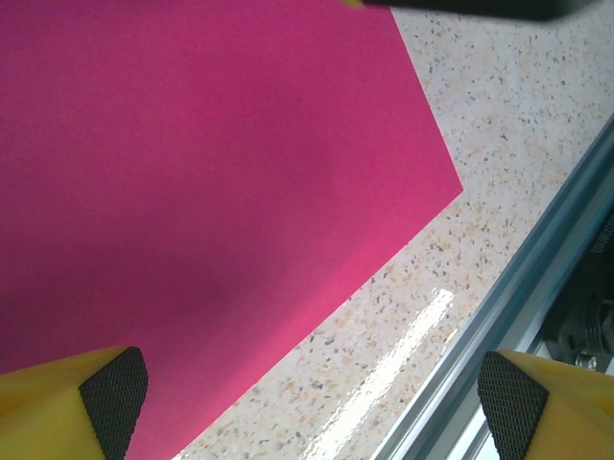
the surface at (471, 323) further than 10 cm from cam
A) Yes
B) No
A

